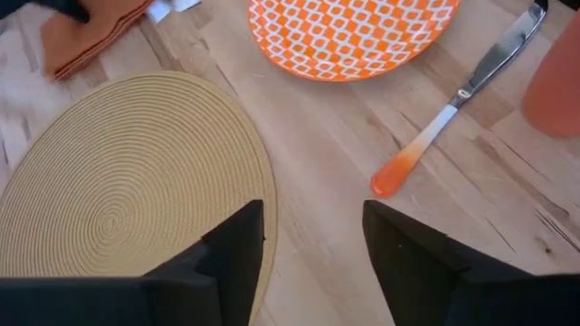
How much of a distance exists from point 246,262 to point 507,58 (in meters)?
0.291

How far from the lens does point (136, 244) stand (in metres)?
0.305

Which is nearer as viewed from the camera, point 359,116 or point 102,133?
point 359,116

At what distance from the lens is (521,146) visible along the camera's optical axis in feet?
0.775

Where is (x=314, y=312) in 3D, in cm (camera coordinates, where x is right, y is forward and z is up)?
(2.0, 24.3, -12.3)

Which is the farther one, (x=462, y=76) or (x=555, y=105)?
(x=462, y=76)

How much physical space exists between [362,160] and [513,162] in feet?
0.386

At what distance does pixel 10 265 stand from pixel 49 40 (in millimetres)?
319

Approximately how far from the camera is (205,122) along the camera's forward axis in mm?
324

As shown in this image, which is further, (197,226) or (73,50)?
(73,50)

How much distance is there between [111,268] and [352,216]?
0.826ft

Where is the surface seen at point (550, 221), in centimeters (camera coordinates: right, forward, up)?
(19.1, 21.8, -4.3)

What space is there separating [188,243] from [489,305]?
27.9 centimetres

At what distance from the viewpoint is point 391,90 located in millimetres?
279

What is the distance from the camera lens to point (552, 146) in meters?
0.231

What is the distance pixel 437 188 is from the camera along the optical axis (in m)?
0.245

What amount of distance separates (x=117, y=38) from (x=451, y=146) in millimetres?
435

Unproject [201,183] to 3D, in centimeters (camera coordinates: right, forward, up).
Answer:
(-9.1, 30.5, -2.1)

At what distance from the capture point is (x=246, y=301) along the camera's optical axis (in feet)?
0.262

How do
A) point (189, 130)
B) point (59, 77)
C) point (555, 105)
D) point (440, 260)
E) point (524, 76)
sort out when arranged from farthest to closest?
point (59, 77) → point (189, 130) → point (524, 76) → point (555, 105) → point (440, 260)

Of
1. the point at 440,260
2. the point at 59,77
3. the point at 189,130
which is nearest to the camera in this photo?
the point at 440,260

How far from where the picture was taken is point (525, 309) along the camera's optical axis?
4.3 cm

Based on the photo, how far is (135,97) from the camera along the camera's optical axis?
1.190 feet
